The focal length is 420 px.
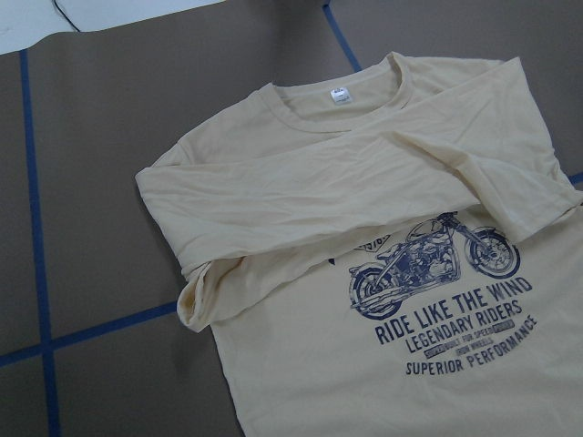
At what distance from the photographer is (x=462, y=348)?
37.4cm

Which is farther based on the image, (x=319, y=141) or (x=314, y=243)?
(x=319, y=141)

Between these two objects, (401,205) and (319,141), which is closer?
(401,205)

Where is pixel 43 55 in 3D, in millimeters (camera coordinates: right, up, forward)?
(-321, 213, 544)

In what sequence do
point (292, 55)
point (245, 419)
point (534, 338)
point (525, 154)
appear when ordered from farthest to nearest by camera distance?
point (292, 55), point (525, 154), point (534, 338), point (245, 419)

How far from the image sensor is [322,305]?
39.6 cm

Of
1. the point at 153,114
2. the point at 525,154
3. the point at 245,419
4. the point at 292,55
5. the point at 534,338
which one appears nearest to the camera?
the point at 245,419

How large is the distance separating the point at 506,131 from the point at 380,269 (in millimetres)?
230

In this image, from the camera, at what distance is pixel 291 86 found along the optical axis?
51.6 centimetres

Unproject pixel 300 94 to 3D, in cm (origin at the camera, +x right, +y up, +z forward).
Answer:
(1.0, 15.3, 51.0)

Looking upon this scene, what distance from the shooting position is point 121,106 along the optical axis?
0.506m

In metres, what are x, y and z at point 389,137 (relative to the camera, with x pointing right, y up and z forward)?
(0.110, 0.094, 0.479)

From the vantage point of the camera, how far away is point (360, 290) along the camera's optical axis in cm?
40.0

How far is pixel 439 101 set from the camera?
0.502 metres

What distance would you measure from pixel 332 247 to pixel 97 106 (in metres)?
0.328

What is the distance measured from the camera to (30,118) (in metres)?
0.500

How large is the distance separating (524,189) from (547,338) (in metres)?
0.149

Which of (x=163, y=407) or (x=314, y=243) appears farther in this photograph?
(x=314, y=243)

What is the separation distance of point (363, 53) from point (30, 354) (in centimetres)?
49.3

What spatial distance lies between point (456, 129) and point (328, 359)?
298mm

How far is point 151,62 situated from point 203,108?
0.345 ft

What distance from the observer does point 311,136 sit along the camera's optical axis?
1.586 feet

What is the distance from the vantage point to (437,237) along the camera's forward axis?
1.393 feet
